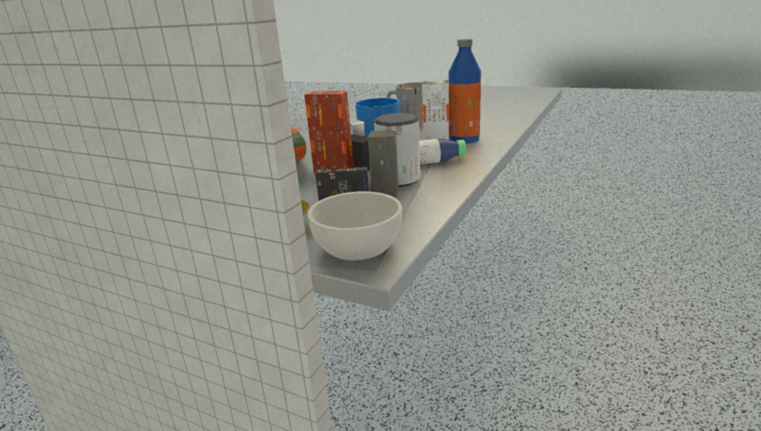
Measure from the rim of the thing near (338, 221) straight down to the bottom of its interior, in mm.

48

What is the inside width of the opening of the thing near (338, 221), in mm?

110

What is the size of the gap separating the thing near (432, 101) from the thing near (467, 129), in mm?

7

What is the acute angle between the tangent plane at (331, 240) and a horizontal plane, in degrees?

82

